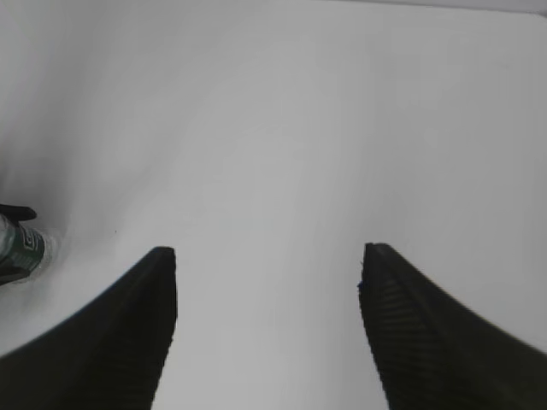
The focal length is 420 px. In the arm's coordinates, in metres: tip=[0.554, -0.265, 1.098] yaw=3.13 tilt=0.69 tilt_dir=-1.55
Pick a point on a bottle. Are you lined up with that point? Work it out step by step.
Bottle: pixel (27, 249)
Going straight down, the gripper lands at: (273, 293)
Gap right in the image ≈ -0.238 m
Gap up in the image ≈ 0.044 m
Image right, in the arm's axes = (cos(yaw), sin(yaw)) = (cos(3.13), sin(3.13)) = (-1.000, 0.012)
Image up, in the arm's axes = (-sin(yaw), cos(yaw)) = (-0.012, -1.000)
Move = gap right × image right + gap up × image up = -0.238 × (-1.000, 0.012) + 0.044 × (-0.012, -1.000) = (0.237, -0.047) m
New position = tip + move = (0.554, -0.265) + (0.237, -0.047) = (0.791, -0.312) m
Length of the move = √(0.237² + (-0.047)²) = 0.242 m
Lined up (within 0.02 m)? 0.242 ≥ 0.02, so no
